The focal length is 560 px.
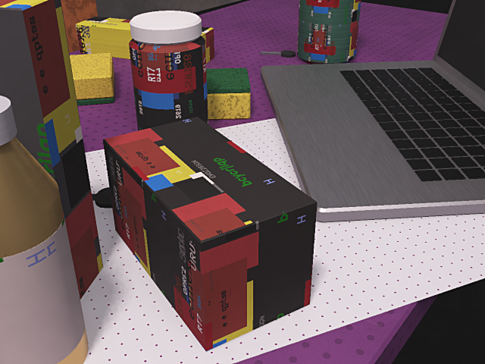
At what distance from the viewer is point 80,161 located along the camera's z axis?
31.7 cm

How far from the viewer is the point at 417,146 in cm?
48.7

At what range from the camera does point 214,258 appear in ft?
0.895

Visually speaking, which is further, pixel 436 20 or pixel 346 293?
pixel 436 20

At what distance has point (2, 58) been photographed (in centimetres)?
26.4

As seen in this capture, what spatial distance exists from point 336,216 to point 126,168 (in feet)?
0.512

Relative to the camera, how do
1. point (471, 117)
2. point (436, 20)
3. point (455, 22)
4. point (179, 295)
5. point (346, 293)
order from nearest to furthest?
point (179, 295)
point (346, 293)
point (471, 117)
point (455, 22)
point (436, 20)

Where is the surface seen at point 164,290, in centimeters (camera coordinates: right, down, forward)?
(-4.7, 6.4, 33.5)

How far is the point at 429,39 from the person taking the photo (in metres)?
0.825

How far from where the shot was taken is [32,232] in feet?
0.781

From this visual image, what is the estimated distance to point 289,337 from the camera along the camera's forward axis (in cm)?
30.9

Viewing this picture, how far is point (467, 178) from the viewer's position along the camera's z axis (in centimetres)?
43.8

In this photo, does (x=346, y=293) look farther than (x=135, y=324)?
Yes

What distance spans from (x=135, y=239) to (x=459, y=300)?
1166mm

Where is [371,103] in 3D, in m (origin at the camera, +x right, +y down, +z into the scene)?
(0.131, -0.080, 0.572)

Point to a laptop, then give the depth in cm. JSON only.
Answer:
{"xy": [390, 128], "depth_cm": 51.8}

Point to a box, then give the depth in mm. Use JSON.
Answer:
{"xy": [211, 227], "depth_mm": 274}

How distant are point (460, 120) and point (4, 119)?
1.418ft

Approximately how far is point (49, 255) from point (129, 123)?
0.326 m
